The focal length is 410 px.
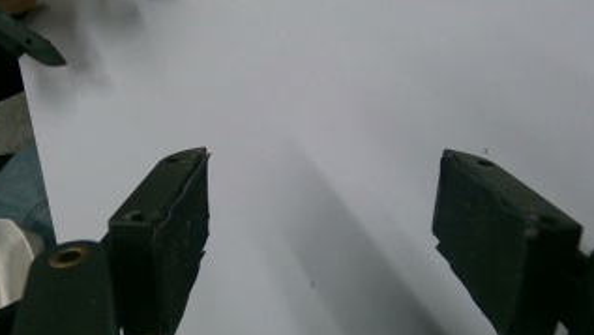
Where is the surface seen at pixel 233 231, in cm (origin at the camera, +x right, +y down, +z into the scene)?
(-2.5, 2.4, 15.8)

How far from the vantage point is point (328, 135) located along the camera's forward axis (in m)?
0.164

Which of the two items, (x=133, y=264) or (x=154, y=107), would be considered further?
(x=154, y=107)

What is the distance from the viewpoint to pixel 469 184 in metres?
0.086

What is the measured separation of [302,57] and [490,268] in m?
0.136

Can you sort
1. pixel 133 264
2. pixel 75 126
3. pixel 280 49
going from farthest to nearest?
pixel 75 126, pixel 280 49, pixel 133 264

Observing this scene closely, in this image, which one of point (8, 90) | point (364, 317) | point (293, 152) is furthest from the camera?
point (8, 90)

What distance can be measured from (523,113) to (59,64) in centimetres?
23.5

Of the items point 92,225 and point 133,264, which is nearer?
point 133,264

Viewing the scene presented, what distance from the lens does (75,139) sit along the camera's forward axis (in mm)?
219

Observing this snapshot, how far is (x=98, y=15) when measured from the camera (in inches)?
10.91

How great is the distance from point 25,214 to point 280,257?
31.5cm

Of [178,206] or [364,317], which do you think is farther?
[364,317]

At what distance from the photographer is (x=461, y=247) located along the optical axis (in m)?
0.090

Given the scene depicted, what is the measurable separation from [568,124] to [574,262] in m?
0.083

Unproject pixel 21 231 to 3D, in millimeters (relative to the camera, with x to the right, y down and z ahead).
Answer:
(-231, 53, 334)

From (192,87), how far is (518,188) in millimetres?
166

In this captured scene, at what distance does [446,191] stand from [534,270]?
28 mm

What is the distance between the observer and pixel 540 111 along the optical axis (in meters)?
0.140

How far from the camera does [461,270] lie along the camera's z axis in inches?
3.54

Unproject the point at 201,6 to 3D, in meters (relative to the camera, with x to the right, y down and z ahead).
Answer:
(-0.058, -0.098, 0.239)

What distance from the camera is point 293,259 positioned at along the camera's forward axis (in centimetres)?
14.4

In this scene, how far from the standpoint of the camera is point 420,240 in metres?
0.133
